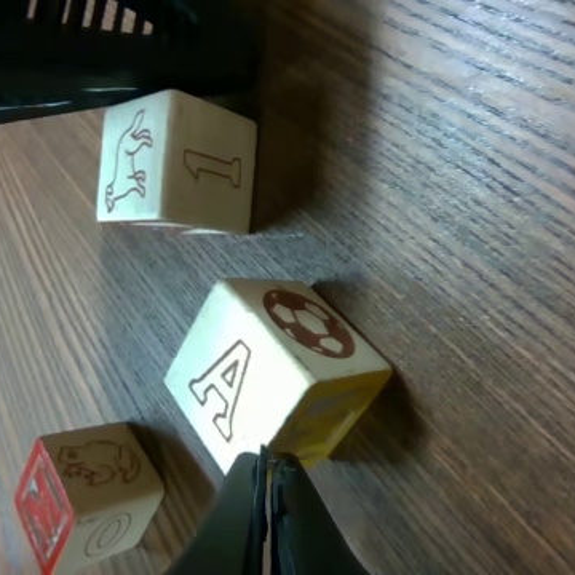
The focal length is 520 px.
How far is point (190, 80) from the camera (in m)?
0.126
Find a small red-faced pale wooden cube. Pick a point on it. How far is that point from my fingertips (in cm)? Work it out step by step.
Where the fingertips would meet: pixel (267, 476), depth: about 9.5 cm
Small red-faced pale wooden cube: pixel (90, 486), depth: about 14.6 cm
Ahead = object depth - fingertip depth = 14.6 - 9.5 = 5.1 cm
Right of the fingertips: about -5.0 cm
Down from the fingertips: about 2.2 cm
Total distance = sqrt(ahead^2 + right^2 + down^2) = sqrt(5.1^2 + (-5.0)^2 + 2.2^2) = 7.5 cm
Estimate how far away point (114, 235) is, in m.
0.182
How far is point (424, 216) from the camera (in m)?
0.106
